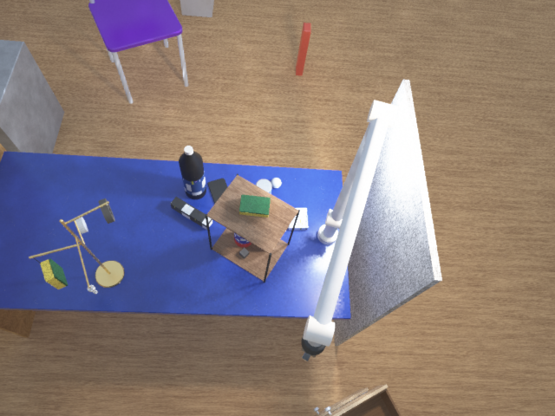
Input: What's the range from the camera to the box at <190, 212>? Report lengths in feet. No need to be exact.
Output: Around 5 ft
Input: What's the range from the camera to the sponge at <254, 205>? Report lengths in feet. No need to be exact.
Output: Around 5 ft
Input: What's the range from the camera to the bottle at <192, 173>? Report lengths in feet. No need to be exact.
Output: Around 5 ft
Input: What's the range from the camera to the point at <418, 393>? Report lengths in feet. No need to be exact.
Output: Around 7 ft
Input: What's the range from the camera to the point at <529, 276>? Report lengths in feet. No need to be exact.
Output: Around 8 ft
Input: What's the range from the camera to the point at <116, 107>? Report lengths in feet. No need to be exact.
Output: Around 9 ft
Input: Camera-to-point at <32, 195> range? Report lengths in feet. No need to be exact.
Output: Around 6 ft
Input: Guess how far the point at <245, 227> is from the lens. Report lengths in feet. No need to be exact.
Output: Around 4 ft
